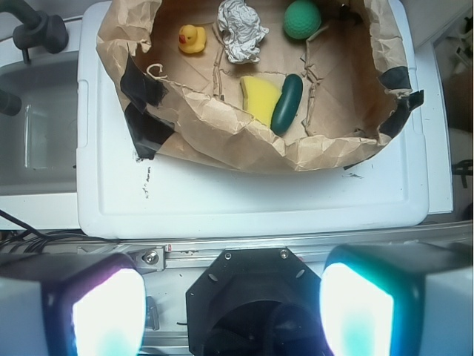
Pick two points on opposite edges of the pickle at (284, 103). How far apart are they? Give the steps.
Real span ≈ 2.4 cm
Edge pixels: (277, 101), (297, 108)
Apparent span = √((297 - 277)² + (108 - 101)²) = 21 px
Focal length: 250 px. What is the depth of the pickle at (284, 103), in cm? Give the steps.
Depth = focal length · real span / apparent span = 250 · 2.4 / 21 = 28.6 cm
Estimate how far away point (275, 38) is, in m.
0.288
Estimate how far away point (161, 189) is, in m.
0.297
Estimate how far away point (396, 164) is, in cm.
28.7
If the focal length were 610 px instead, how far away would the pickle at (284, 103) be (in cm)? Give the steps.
Depth = focal length · real span / apparent span = 610 · 2.4 / 21 = 69.7 cm
